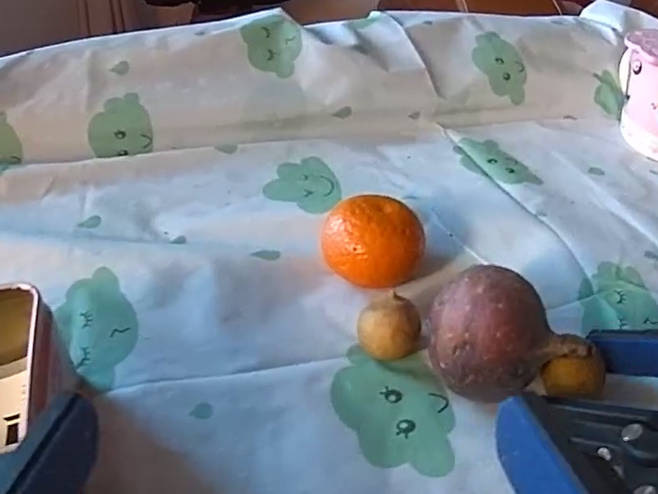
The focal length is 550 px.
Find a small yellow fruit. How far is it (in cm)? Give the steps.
Position in the image: (388, 328)
Opposite edges: (378, 298), (399, 358)
Span in pixels = sqrt((399 - 378)^2 + (358 - 298)^2) = 64 px
True span: about 2.4 cm
Depth = focal length * true span / span in pixels = 550 * 2.4 / 64 = 20.6 cm
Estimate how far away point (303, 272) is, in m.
0.253
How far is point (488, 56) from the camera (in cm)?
39.0
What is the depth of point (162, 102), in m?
0.351
